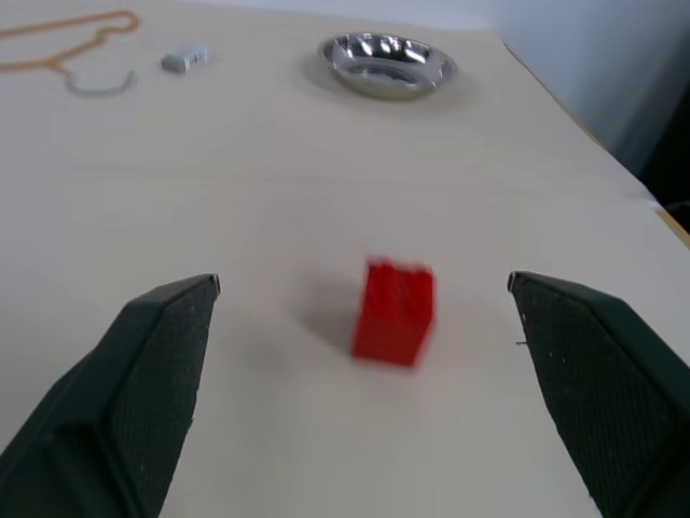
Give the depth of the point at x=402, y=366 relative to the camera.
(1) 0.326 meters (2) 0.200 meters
2
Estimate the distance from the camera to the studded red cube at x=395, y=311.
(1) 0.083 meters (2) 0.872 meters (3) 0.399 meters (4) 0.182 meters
4
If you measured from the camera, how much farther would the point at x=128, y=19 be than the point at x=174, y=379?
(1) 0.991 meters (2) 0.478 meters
2
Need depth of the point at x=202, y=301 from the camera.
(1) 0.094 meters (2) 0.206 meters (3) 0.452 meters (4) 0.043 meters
1
